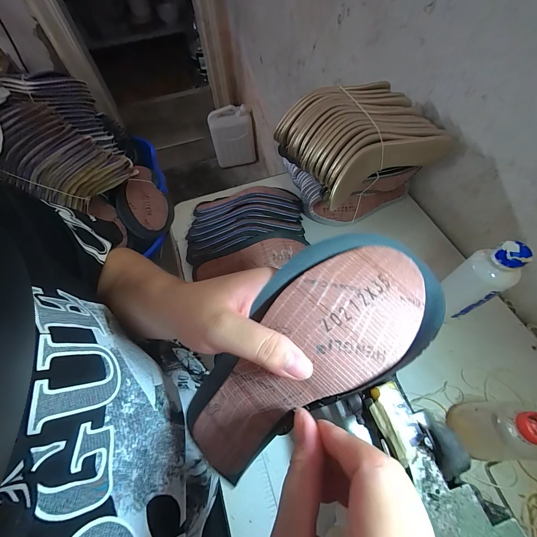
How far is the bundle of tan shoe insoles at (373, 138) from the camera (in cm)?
44.3
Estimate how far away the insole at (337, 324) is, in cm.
18.2
